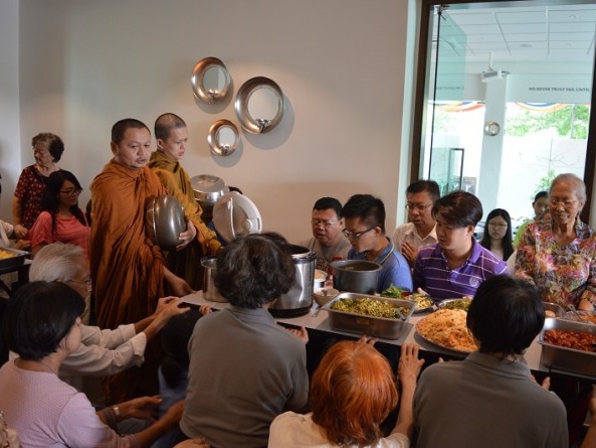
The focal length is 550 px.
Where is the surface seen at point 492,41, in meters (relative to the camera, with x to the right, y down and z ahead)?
(2.17, -2.03, 6.14)

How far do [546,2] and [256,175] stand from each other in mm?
2215

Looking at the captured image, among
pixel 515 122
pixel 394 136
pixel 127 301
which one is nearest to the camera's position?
pixel 127 301

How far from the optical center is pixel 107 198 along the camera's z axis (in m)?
2.60

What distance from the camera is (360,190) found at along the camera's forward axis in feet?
12.4

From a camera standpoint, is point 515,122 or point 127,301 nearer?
point 127,301

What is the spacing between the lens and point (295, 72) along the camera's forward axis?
3883 mm

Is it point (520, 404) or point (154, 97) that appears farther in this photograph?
point (154, 97)

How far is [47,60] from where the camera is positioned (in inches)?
190

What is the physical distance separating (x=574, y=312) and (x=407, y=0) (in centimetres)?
232

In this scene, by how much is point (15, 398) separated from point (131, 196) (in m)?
1.37

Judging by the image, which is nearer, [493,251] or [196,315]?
[196,315]

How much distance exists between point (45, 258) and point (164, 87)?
2695 millimetres

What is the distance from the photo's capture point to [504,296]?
1356 millimetres

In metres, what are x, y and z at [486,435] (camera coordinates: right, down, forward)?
(0.44, 0.49, 1.27)

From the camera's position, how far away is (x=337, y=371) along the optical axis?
3.90 feet

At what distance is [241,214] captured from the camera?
2.33m

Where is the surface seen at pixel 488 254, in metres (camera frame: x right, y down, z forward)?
(0.80, 0.13, 2.32)

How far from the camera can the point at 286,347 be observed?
1.50m

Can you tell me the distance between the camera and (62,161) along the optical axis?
481 cm

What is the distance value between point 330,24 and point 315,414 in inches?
121

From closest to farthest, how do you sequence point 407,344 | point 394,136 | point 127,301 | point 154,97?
point 407,344 → point 127,301 → point 394,136 → point 154,97

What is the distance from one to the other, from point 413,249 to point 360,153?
103 cm
